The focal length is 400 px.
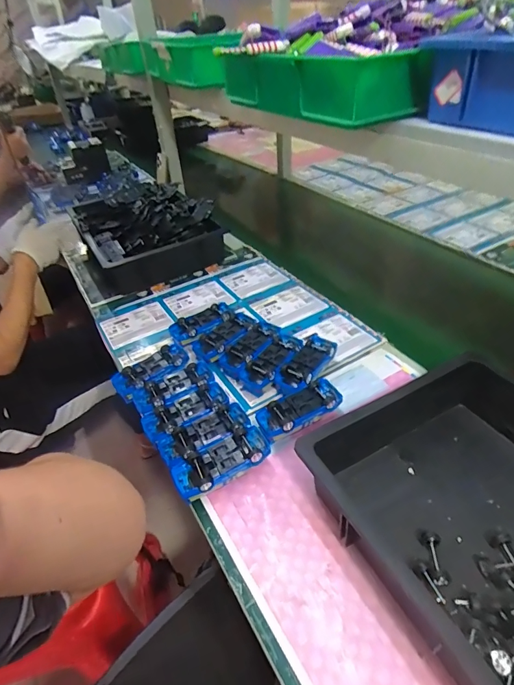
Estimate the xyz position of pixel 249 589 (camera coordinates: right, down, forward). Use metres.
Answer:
(-0.008, 0.271, 0.434)

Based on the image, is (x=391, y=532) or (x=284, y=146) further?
(x=284, y=146)

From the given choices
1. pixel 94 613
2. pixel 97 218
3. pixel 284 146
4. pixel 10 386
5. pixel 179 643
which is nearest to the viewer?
pixel 179 643

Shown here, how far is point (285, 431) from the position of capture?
0.560 m

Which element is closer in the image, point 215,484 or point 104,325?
point 215,484

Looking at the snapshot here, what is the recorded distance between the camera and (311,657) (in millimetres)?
388

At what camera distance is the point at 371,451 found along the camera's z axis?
0.539 m

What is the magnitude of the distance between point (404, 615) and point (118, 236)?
96.2cm

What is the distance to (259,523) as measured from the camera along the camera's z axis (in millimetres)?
492

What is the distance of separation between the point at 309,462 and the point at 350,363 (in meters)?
0.278

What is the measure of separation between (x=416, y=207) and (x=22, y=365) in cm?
123.6

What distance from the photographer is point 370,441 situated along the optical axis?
52.5 centimetres

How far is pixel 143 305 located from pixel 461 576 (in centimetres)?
75.1

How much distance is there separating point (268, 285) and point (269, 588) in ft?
2.046

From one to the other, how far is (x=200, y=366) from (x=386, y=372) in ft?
1.030

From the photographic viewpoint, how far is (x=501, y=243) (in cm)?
103.5

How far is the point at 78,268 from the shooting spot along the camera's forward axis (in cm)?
107.4

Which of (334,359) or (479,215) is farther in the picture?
(479,215)

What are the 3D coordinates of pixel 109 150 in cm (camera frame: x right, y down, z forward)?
(-74.6, -96.9, 200.8)

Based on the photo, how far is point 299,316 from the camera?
2.683 feet

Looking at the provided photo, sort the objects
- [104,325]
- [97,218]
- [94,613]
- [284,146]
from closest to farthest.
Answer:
[94,613] → [104,325] → [97,218] → [284,146]

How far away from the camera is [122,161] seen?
6.676 feet

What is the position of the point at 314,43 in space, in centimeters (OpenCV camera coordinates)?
(8.3, -43.5, 57.6)
